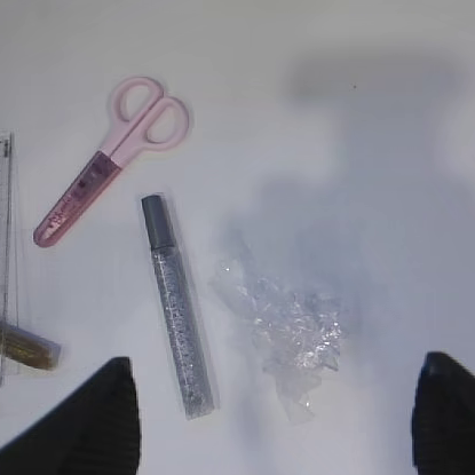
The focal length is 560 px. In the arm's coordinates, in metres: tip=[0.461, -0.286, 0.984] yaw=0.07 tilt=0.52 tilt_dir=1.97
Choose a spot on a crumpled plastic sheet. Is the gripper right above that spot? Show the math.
Crumpled plastic sheet: at (287, 326)
Spot straight below the gripper: (328, 319)
Gap right in the image ≈ -0.023 m
Gap up in the image ≈ -0.004 m
Image right, in the arm's axes = (cos(yaw), sin(yaw)) = (cos(0.07), sin(0.07)) = (0.998, 0.070)
Image up, in the arm's axes = (-sin(yaw), cos(yaw)) = (-0.070, 0.998)
Move = gap right * image right + gap up * image up = -0.023 * (0.998, 0.070) + (-0.004) * (-0.070, 0.998) = (-0.023, -0.006) m
Target = tip + move = (0.461, -0.286) + (-0.023, -0.006) = (0.438, -0.292) m
Length of the move = sqrt((-0.023)^2 + (-0.006)^2) = 0.024 m
Lined up (within 0.02 m)? 0.024 >= 0.02, so no
